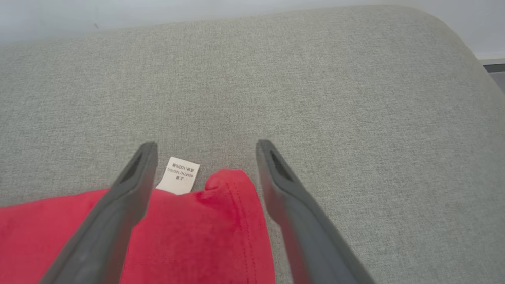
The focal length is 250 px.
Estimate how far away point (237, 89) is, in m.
0.24
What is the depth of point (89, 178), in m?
0.20
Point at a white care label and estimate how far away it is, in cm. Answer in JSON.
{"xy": [178, 175], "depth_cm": 19.9}
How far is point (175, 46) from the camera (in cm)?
27.5
